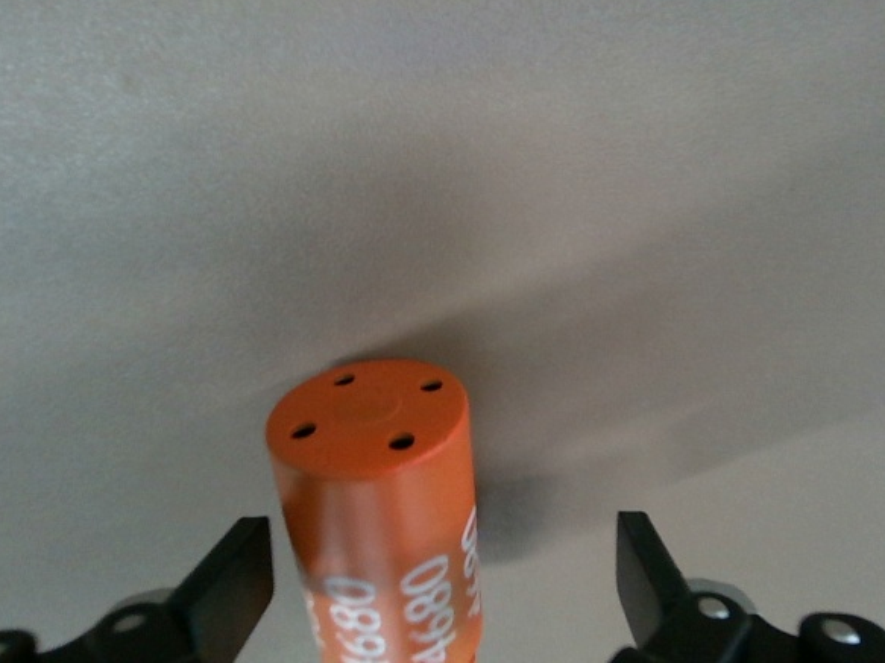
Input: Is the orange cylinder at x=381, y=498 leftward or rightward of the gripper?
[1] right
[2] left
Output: [2]
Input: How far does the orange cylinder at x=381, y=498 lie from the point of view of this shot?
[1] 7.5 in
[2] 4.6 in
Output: [2]
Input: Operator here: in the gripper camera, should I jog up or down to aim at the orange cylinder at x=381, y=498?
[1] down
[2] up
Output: [2]
